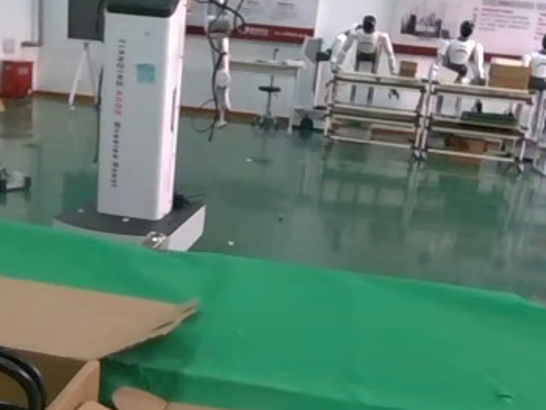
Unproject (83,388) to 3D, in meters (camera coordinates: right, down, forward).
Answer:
(-0.127, 0.124, 0.399)

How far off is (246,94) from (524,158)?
287.6 centimetres

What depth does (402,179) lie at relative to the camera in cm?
523.9

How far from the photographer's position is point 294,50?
6579 mm

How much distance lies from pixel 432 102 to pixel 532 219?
1.968 m

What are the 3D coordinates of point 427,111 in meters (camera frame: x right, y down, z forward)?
(1.470, -0.882, 5.993)

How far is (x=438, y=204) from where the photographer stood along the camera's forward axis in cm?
459.4

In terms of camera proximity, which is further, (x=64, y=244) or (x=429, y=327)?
(x=64, y=244)

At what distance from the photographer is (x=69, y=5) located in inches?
258.20

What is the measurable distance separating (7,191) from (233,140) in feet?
8.480

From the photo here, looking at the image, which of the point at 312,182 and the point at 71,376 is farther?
the point at 312,182

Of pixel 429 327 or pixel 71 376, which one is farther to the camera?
pixel 429 327

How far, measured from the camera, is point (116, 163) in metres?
2.596

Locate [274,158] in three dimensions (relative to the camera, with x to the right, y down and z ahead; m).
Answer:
(0.008, -0.401, 5.443)

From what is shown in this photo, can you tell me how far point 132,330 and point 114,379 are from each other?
0.148ft

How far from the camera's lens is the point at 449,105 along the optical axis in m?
6.058

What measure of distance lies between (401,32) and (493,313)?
6140 millimetres

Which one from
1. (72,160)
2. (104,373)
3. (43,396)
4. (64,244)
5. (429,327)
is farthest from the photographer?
(72,160)

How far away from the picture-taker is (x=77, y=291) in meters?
0.655

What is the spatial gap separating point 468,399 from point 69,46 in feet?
23.082

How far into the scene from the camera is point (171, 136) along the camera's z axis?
2653 mm

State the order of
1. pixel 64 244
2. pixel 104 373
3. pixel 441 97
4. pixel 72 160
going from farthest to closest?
1. pixel 441 97
2. pixel 72 160
3. pixel 64 244
4. pixel 104 373

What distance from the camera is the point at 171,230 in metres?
2.607
